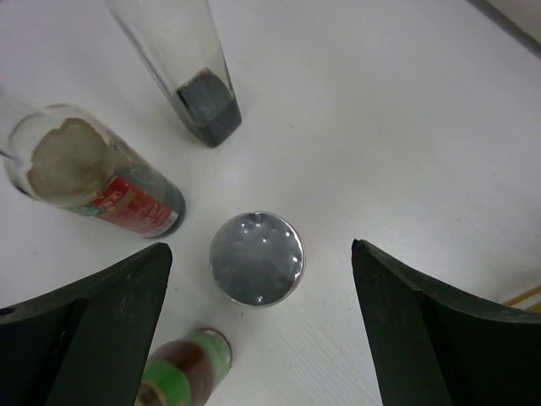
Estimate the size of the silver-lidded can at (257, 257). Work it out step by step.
Real size ≈ 5.6 cm
Edge pixels: (223, 292), (290, 225)
Apparent size = √((290 − 223)² + (292 − 225)²) = 95 px
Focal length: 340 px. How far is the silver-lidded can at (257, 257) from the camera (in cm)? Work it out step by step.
Distance = focal length × real size ÷ apparent size = 340 × 5.6 ÷ 95 = 20.0 cm
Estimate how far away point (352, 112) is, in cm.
38.3
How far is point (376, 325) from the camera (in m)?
0.116
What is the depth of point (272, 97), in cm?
39.3
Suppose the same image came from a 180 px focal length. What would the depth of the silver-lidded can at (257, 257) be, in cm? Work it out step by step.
Distance = focal length × real size ÷ apparent size = 180 × 5.6 ÷ 95 = 10.6 cm
